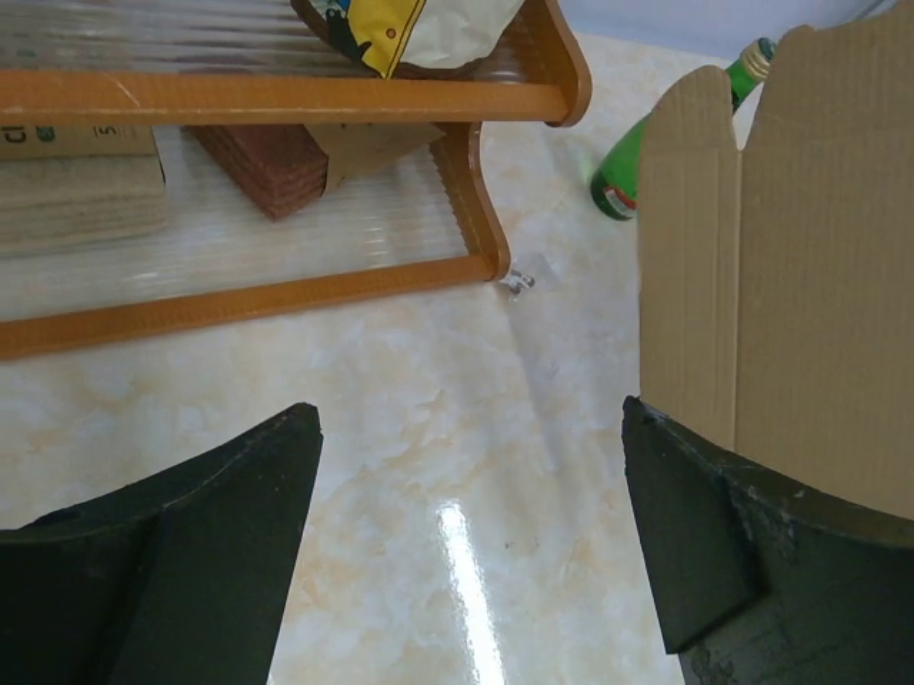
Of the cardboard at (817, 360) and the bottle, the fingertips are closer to the cardboard.
